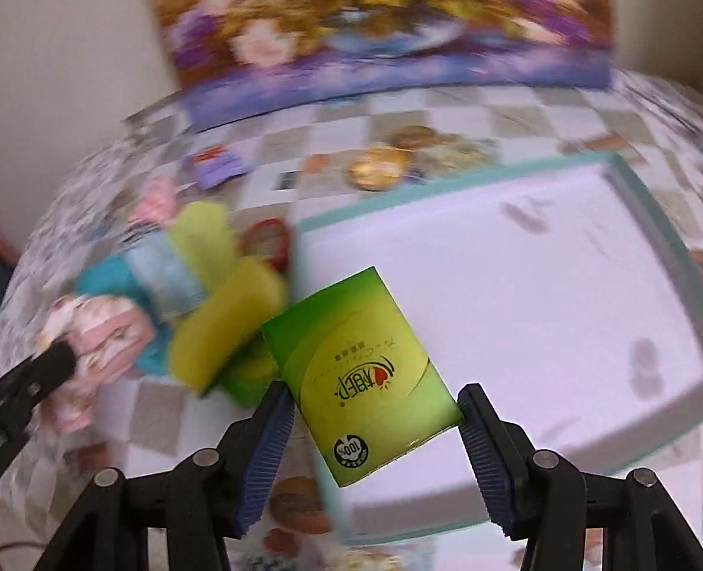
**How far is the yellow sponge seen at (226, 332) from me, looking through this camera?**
0.209 m.

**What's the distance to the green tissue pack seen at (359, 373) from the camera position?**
0.108 m.

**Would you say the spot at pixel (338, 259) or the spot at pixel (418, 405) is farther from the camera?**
The spot at pixel (338, 259).

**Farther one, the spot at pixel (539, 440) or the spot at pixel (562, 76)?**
The spot at pixel (562, 76).

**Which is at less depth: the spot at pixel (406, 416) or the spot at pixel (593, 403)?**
The spot at pixel (406, 416).

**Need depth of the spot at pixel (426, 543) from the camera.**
0.171 m.

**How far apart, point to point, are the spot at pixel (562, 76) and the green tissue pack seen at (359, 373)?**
0.439 m.

